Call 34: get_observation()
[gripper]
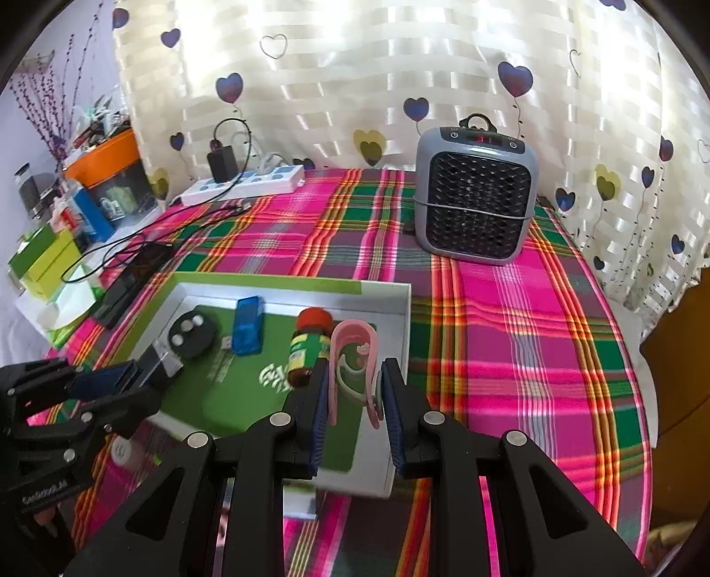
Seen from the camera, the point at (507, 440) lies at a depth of 63 millimeters.
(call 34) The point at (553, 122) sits 285 millimeters from the camera.
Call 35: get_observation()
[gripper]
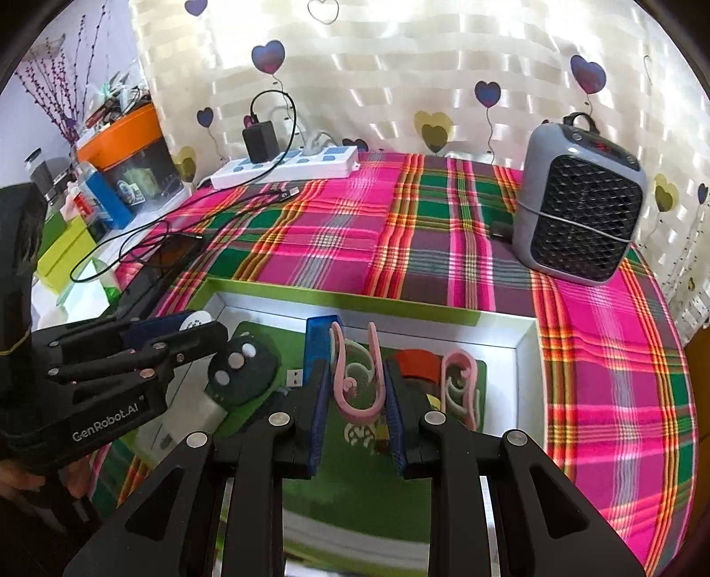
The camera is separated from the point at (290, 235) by 275 millimeters.
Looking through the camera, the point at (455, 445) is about 64 millimeters away.
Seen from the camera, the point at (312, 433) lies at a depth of 74 millimeters.
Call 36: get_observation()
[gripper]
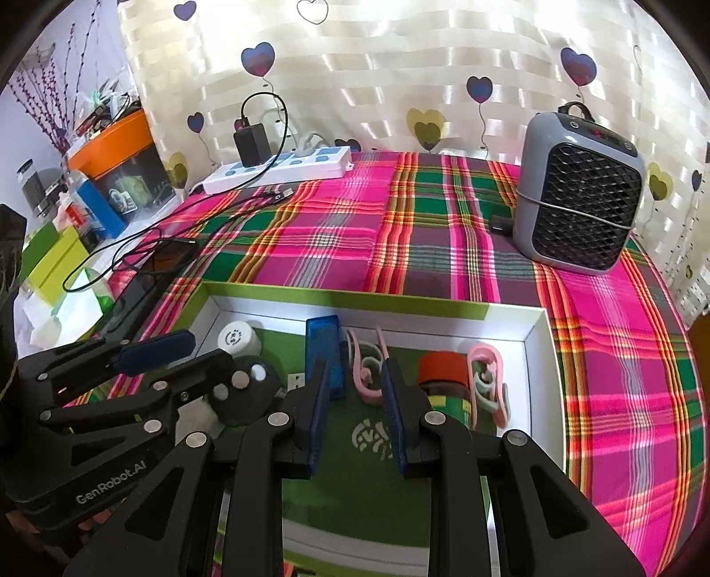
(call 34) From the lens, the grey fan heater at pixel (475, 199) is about 214 millimeters away.
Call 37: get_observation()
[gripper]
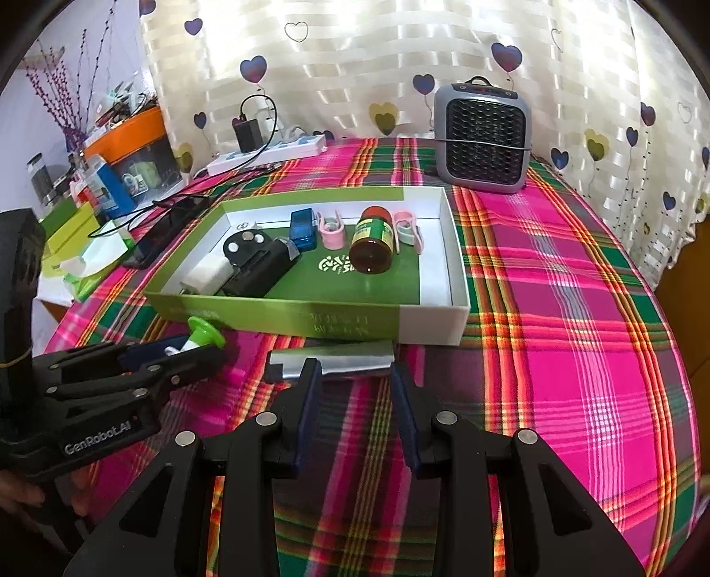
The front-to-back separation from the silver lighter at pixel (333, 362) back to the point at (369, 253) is 44 millimeters.
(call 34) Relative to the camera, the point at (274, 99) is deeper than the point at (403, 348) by 212 millimeters.
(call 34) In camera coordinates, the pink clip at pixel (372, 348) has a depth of 120 millimeters.
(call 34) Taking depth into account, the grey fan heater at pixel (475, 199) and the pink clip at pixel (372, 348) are 175 millimeters apart.
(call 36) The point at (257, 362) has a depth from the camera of 157 millimeters.
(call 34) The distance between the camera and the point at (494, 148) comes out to 181 millimeters.
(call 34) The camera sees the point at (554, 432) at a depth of 138 millimeters.
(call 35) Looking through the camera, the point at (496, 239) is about 236 millimeters away.
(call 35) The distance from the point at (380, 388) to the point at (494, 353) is 101 millimeters.
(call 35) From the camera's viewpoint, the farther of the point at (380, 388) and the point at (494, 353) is the point at (494, 353).
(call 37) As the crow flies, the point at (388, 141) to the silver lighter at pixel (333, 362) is 480 millimeters.
